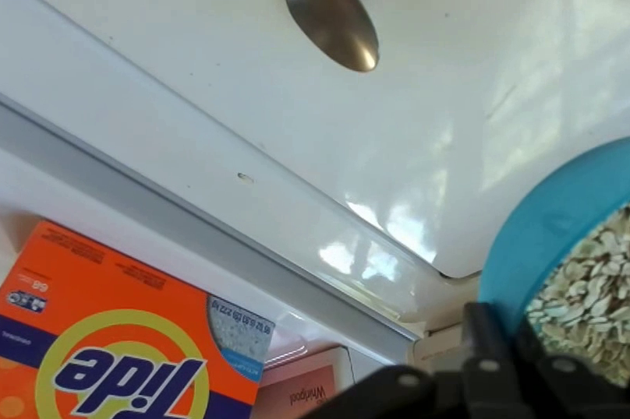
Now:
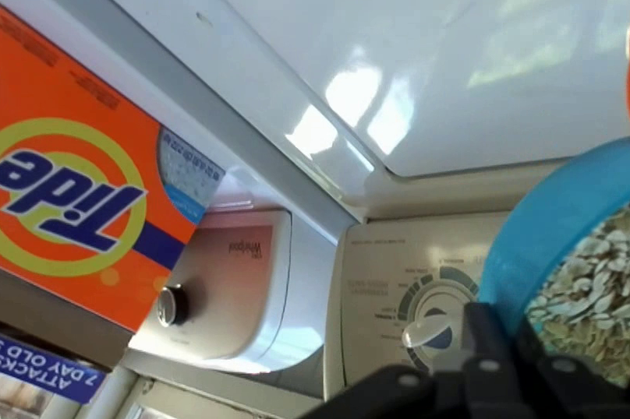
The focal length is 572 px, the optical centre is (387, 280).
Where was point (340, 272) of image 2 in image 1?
hidden
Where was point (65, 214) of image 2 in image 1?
[132, 403]
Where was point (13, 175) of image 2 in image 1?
[78, 376]
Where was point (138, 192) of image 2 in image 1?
[198, 364]
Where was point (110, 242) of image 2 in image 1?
out of view
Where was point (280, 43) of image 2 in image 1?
[321, 180]
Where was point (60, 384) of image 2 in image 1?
out of view
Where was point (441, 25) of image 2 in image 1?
[480, 118]
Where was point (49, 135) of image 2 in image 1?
[106, 328]
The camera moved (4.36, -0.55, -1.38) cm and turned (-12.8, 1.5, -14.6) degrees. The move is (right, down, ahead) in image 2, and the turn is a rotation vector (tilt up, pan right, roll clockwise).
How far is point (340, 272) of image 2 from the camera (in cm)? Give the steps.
Match in image 1: hidden, so can't triangulate
Depth by eye ≈ 50.6 cm
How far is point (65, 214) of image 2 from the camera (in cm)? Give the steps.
Match in image 1: (132, 403)
Lens distortion: small
With the camera's turn undone = (132, 403) rotated by (12.8, -1.5, 14.6) degrees = (110, 206)
Parallax in x = 110 - 65 = 45 px
Pixels from centre = 110 - 387 = -277 px
Depth = (focal length × move right - pixels from centre × move ahead) / parallax = (572 × 4.36 - (-277) × (-1.38)) / 45 = (2493.92 - 382.26) / 45 = 2111.66 / 45 = 46.9 cm
